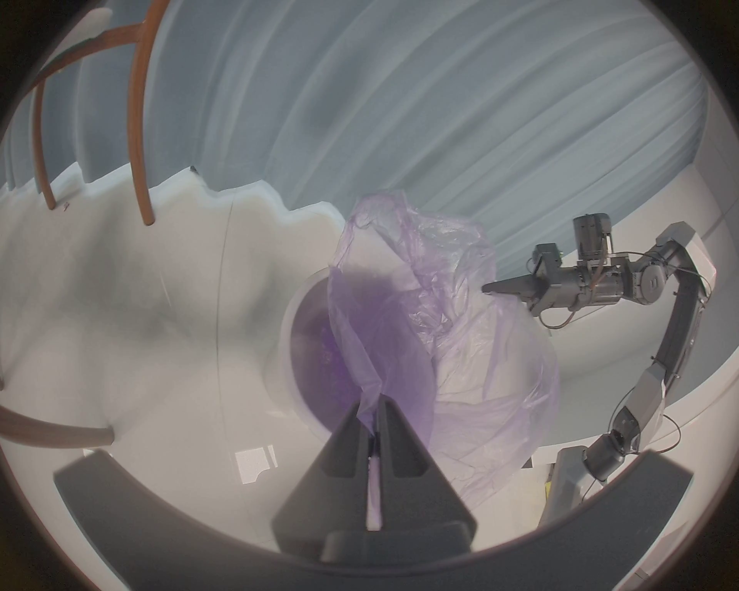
In camera coordinates, point (512,253) has a depth of 108.9 cm.
In camera coordinates, point (425,149) has a depth of 41.1 cm.
In camera coordinates, point (268,335) has a depth of 37.2 cm.
In camera coordinates, point (199,328) has a depth of 28.9 cm.
In camera coordinates, point (229,455) has a depth of 23.1 cm.
In camera coordinates, point (290,376) has a depth of 15.0 cm.
Point (519,241) lies at roughly 95.5 cm from the camera.
